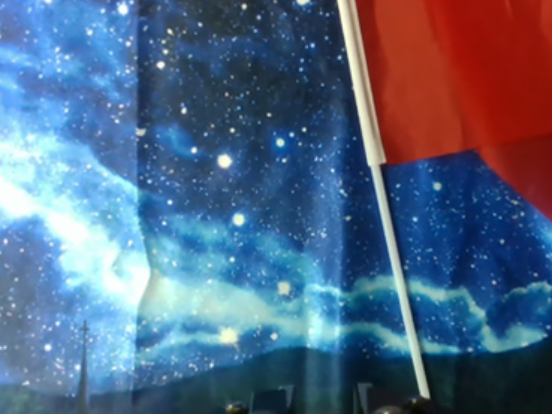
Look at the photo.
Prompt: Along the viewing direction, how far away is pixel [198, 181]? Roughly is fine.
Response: Approx. 436 mm.

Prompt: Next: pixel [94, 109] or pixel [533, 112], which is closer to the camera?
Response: Pixel [533, 112].

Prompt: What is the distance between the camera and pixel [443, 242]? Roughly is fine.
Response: Approx. 409 mm.

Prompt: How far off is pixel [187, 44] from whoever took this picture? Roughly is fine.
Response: Approx. 435 mm.

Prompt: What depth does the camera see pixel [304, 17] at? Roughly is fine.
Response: Approx. 421 mm.

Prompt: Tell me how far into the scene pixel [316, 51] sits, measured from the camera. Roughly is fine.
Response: Approx. 420 mm.

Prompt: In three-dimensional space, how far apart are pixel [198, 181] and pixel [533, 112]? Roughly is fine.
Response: Approx. 210 mm.

